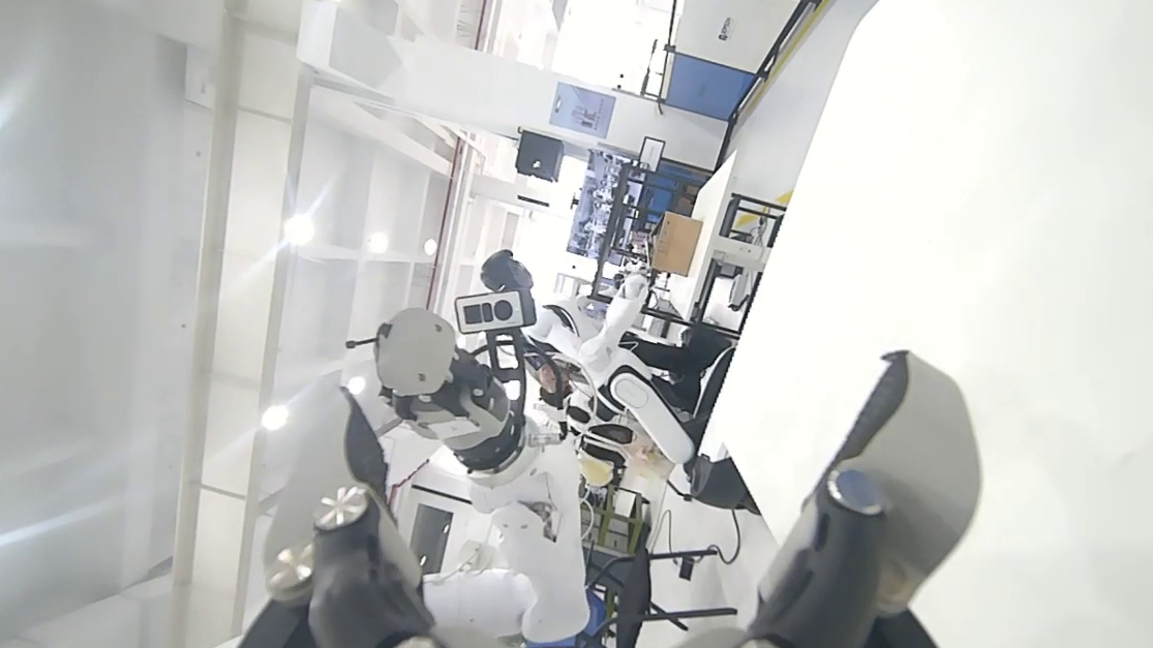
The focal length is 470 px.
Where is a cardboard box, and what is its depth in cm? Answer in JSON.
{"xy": [677, 237], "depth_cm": 173.0}
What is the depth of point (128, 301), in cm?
274.9
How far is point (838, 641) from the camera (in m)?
0.06
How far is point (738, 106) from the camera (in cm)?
438.6
